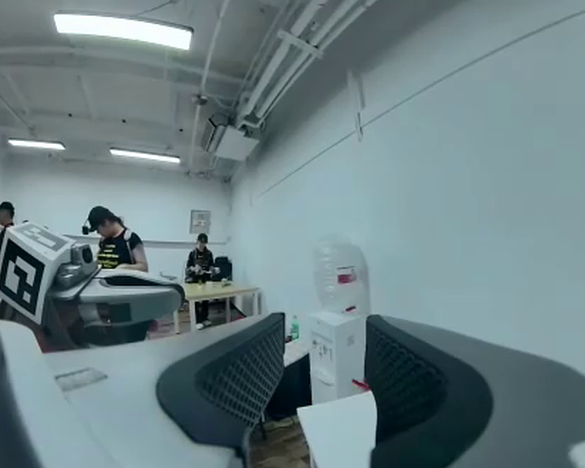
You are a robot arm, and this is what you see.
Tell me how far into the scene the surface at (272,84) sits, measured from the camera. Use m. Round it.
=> 1.70 metres
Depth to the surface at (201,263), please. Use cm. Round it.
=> 331 centimetres
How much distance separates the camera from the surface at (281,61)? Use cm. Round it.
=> 137 centimetres
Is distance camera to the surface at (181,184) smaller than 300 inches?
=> yep
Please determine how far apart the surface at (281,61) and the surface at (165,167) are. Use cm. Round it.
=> 380 centimetres
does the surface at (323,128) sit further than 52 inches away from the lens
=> yep
